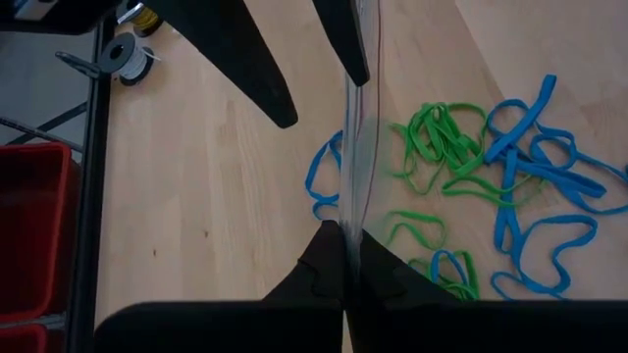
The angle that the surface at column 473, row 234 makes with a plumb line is 90 degrees.
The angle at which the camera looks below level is 62 degrees.
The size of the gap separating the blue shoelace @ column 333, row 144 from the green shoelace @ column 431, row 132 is 1.8 inches.
